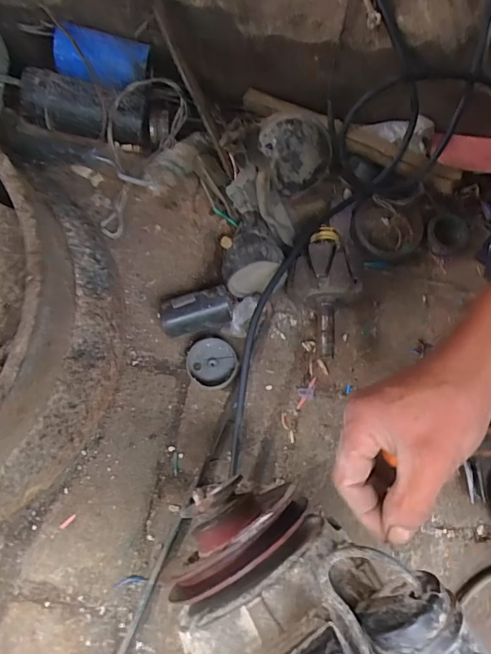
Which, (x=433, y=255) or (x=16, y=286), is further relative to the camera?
(x=433, y=255)

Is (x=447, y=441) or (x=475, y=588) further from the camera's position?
(x=475, y=588)

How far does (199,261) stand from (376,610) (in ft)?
1.245

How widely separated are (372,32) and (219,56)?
164 mm

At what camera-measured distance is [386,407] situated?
0.275 meters

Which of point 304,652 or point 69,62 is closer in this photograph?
point 304,652

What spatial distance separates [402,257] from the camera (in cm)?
51.0

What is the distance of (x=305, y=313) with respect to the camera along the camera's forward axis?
50.4 centimetres

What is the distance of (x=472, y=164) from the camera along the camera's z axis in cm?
52.5

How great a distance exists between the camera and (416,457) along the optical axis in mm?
263

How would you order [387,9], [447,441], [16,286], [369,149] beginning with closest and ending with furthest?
[447,441] < [16,286] < [387,9] < [369,149]

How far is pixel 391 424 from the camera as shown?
27.2 cm

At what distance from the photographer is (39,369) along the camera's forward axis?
360 mm

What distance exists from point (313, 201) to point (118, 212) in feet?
0.760

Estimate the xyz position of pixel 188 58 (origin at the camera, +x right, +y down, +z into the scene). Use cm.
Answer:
(-6.4, -30.2, 49.7)

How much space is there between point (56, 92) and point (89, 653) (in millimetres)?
569

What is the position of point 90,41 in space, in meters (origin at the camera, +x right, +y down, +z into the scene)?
(-0.163, -0.299, 0.464)

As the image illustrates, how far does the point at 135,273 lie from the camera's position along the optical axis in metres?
0.519

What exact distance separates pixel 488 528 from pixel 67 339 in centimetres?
45.8

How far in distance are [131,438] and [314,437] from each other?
0.195 meters

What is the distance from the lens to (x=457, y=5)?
0.420m

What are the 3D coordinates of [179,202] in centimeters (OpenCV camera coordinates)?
(-7.9, -14.8, 52.7)

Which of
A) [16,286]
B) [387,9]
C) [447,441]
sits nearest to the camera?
[447,441]
